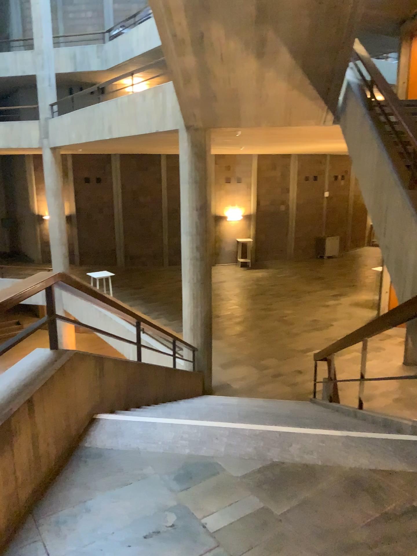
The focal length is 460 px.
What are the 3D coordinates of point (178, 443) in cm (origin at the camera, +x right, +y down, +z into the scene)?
(-16, 95, 257)

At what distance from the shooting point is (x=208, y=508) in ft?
6.80

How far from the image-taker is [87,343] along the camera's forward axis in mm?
3188

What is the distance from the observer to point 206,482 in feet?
7.38

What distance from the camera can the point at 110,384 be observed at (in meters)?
3.18

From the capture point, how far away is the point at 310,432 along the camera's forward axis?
8.83 ft

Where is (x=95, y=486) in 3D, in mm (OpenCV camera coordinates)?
(-538, 1030, 2211)

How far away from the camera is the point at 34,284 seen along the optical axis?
7.82 feet

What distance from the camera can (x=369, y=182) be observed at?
4.31 m

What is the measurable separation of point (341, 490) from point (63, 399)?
4.79 ft

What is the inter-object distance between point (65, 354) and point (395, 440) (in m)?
1.91

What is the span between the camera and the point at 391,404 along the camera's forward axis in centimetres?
333

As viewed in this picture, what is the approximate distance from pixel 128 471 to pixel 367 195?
3257 mm

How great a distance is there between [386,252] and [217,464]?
2837 millimetres

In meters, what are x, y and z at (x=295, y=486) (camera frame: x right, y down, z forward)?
(0.42, 1.04, 2.22)

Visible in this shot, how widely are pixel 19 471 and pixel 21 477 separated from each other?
0.04 meters

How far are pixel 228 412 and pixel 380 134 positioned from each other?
297cm

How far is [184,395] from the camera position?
475cm
